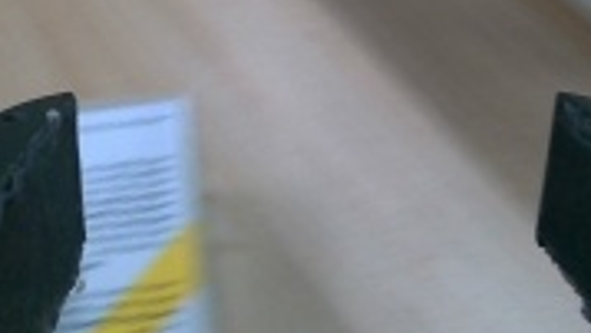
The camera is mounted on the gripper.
the spot at pixel (100, 123) further from lens than the spot at pixel (242, 215)
=> No
Could you work out the distance between the spot at pixel (361, 31) and the spot at pixel (222, 14)? (in cm) Reply in plain English.
=> ~4.2 centimeters
Distance between the spot at pixel (232, 64) and the spot at pixel (1, 248) please
(in cm) Reply in plain English.
=> I'd say 13.7 centimeters.
Estimate the true distance between the spot at pixel (328, 1) and the spot at pixel (242, 215). (in cm) Reply in plain English.
=> Close to 7.3 centimeters.
I want to know how far the spot at pixel (361, 31) is from the camera. (in cm) Reply in plain English.
=> 20.8 centimeters.
